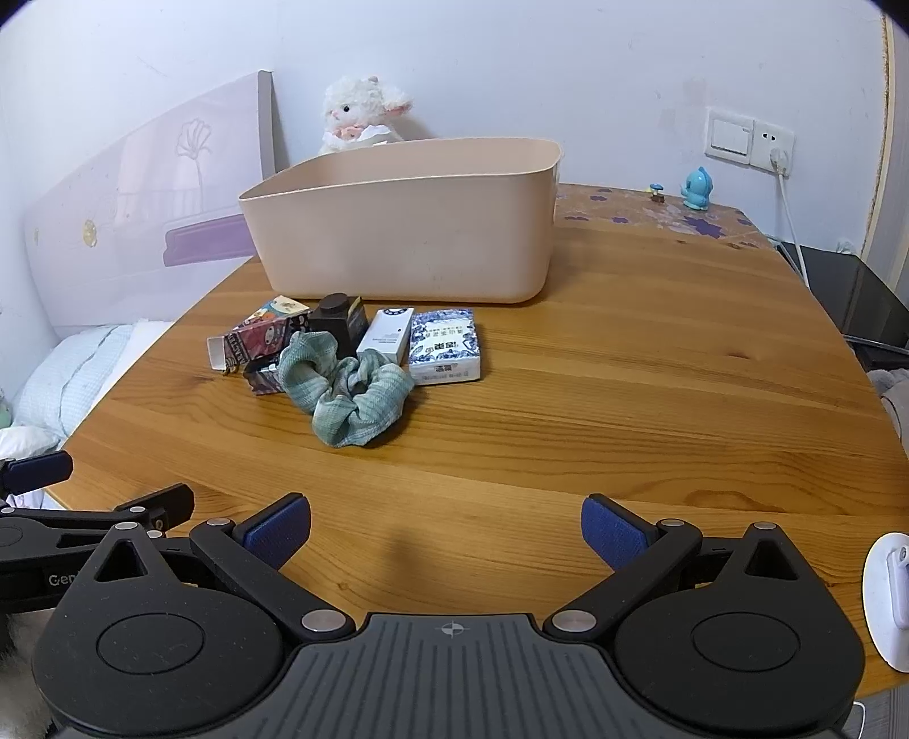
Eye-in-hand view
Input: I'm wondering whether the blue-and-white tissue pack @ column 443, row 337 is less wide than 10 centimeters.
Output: yes
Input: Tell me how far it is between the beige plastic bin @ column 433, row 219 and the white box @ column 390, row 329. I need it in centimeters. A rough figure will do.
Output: The distance is about 9 centimeters.
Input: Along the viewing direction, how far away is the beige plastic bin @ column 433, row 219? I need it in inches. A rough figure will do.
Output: Its depth is about 12 inches.
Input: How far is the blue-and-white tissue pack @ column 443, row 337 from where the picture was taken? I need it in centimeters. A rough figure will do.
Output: About 30 centimeters from the camera.
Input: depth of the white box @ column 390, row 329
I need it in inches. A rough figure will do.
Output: Its depth is about 13 inches.
